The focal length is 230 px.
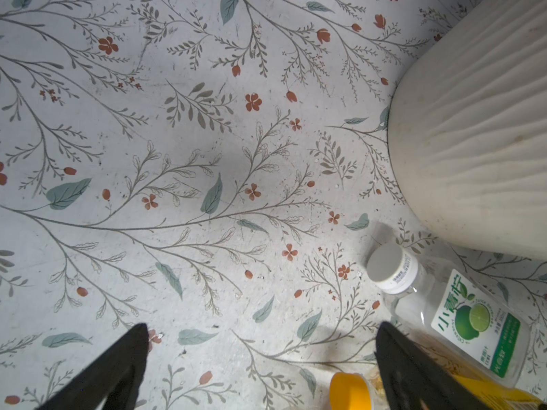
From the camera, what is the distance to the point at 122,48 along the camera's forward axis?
0.188 m

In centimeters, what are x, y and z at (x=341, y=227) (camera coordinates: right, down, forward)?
(6.6, 2.1, 23.1)

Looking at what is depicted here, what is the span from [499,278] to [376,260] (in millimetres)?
177

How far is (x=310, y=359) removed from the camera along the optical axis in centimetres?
21.2

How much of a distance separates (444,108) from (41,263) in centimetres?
32.8

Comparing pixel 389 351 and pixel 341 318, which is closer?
pixel 389 351

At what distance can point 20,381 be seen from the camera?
15.4cm

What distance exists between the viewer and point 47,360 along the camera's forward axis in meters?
0.159

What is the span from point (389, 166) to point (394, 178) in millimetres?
12

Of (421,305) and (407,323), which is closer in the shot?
(421,305)

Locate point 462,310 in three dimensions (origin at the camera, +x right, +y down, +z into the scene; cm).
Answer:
(16.5, 8.7, 21.1)

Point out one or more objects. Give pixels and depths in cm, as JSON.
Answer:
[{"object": "floral table cover", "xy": [181, 160], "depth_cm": 19.5}]

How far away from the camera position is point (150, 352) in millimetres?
178

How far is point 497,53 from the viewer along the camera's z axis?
15.5cm

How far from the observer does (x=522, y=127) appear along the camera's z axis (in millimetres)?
145

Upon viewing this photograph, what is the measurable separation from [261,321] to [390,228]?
156mm

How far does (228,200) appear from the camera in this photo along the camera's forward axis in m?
0.203

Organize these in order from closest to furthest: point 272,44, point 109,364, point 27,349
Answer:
point 109,364 < point 27,349 < point 272,44
